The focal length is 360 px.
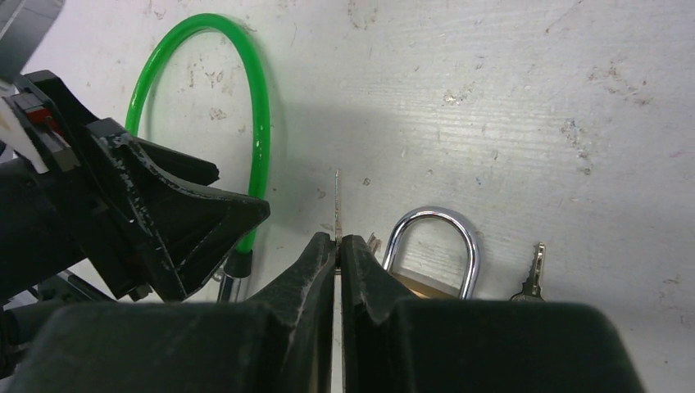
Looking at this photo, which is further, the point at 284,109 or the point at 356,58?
the point at 284,109

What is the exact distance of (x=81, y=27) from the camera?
43.1cm

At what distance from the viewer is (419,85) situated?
21.8cm

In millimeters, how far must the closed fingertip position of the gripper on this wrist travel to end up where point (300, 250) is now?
126

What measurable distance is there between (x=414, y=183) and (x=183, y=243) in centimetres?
13.8

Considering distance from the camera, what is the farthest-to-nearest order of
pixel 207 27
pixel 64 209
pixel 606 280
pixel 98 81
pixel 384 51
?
pixel 98 81 → pixel 207 27 → pixel 384 51 → pixel 606 280 → pixel 64 209

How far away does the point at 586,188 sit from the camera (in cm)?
17.6

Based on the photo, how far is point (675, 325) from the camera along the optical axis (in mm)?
160

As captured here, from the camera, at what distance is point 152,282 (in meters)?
0.185

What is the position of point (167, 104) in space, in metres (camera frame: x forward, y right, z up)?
(0.348, -0.175, 0.090)

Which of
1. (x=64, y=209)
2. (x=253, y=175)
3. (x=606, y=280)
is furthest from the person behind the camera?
(x=253, y=175)

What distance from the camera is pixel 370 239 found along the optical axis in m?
0.239

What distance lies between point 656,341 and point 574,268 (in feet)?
0.146

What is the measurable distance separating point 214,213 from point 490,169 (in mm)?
157

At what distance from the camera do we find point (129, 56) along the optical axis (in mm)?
380

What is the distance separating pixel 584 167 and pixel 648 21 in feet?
0.231

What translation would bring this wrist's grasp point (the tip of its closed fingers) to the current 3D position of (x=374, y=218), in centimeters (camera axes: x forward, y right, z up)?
(8.7, 2.3, 0.3)

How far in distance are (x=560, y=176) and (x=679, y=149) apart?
47 mm

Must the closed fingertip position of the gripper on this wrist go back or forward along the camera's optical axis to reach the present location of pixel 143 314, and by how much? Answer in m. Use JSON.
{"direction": "back", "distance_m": 0.116}

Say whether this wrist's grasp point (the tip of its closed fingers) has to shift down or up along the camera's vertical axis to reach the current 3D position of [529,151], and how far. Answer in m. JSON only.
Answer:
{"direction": "up", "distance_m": 0.042}

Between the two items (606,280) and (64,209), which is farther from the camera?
(606,280)

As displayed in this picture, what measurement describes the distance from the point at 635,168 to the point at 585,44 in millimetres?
65

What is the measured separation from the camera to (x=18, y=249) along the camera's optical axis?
153mm

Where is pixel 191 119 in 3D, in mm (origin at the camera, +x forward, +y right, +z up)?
(329, -143, 71)

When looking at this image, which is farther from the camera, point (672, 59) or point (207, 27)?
point (207, 27)

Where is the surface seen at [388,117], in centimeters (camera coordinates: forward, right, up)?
(22.9, 2.8, 5.1)

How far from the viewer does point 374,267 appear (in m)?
0.102
